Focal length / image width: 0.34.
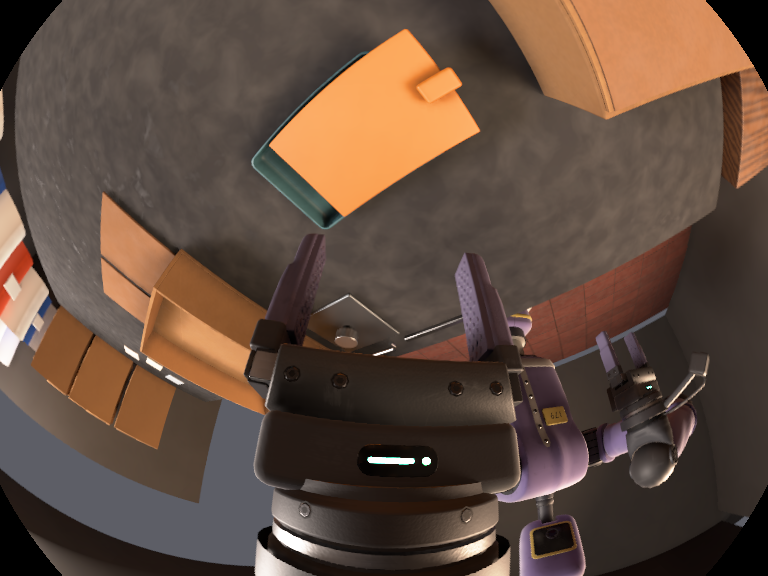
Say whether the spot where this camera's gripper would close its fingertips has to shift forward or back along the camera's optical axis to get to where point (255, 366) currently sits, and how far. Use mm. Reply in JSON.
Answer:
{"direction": "back", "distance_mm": 58}

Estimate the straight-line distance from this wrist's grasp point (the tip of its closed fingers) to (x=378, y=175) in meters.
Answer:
0.15

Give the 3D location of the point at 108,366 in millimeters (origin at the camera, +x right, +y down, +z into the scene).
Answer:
(-1682, 479, 887)

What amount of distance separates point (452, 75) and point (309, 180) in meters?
0.17

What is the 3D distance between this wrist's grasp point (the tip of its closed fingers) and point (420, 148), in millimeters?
146

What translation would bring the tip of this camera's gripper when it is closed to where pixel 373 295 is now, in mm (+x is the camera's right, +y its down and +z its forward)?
(-23, 29, 316)

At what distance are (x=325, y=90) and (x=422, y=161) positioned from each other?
113 mm

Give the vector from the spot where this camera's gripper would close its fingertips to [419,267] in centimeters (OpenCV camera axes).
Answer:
(4.9, -1.5, 26.2)

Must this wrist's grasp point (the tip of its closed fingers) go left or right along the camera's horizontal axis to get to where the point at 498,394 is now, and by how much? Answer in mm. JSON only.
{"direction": "right", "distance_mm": 28}

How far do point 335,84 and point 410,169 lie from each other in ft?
0.36

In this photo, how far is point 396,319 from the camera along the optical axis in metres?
0.49

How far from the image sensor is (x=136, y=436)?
87.3 cm

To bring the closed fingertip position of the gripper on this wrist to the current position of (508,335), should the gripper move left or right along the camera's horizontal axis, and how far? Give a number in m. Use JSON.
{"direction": "right", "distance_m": 0.044}

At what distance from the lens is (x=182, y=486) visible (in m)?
1.18

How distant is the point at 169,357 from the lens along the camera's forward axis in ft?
2.13

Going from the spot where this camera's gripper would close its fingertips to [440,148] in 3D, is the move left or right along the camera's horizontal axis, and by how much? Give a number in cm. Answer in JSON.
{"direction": "right", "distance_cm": 4.8}

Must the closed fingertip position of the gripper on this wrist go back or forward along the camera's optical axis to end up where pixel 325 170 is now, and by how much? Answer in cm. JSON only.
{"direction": "forward", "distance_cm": 10.8}

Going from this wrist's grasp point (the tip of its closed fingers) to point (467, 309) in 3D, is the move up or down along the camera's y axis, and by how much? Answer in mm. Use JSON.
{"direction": "down", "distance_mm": 26}

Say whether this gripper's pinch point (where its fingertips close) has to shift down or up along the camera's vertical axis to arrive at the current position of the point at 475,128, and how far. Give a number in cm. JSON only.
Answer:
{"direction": "up", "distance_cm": 12.9}

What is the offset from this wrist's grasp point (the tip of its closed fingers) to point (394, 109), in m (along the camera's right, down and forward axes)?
(0.004, -0.139, 0.061)
